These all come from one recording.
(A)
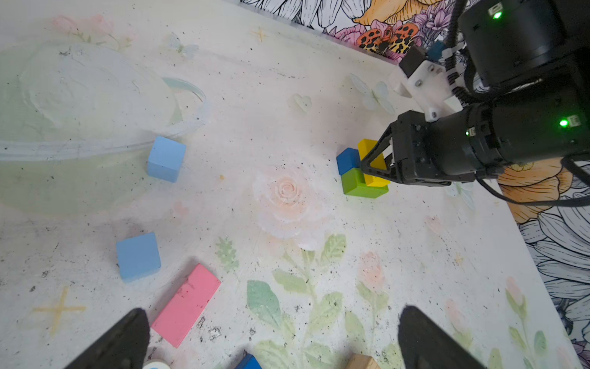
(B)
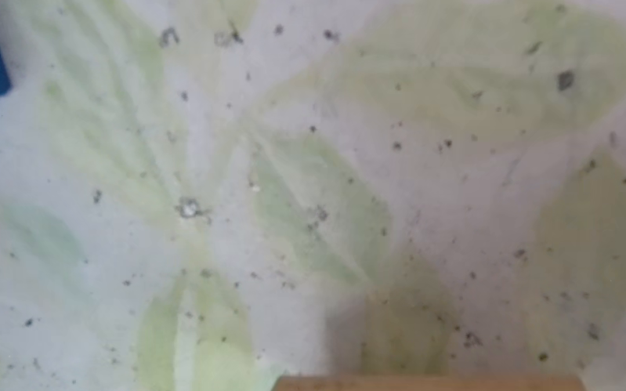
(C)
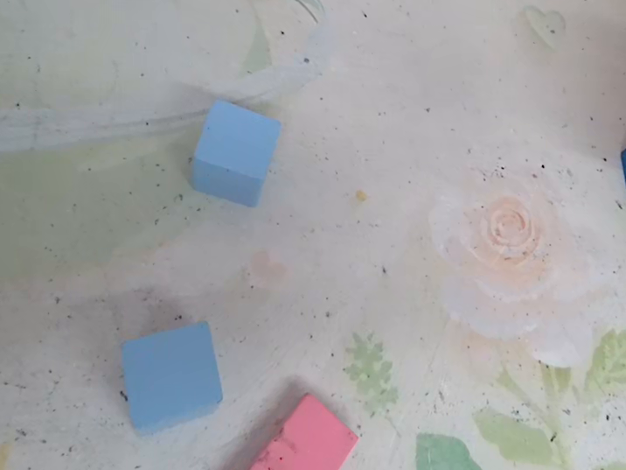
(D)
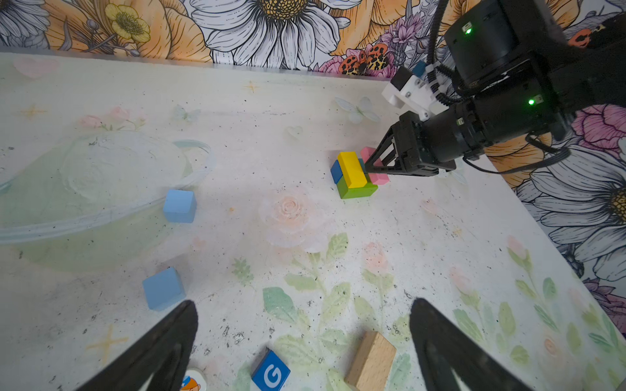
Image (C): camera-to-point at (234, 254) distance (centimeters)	28.9
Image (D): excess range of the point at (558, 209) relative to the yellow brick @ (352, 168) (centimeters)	16.0
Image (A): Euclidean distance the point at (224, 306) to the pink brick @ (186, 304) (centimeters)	4.0
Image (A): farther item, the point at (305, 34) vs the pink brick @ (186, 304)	point at (305, 34)
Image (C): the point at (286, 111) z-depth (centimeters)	31.9
